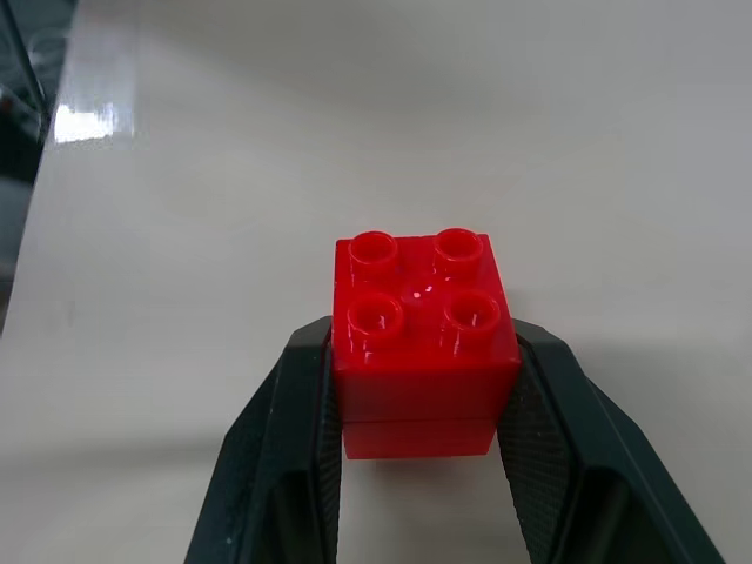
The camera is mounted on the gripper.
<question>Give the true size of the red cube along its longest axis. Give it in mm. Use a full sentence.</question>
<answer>The longest visible dimension of the red cube is 42 millimetres.</answer>
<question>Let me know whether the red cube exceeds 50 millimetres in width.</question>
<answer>no</answer>
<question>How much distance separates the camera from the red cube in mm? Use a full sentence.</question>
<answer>The camera is separated from the red cube by 74 millimetres.</answer>
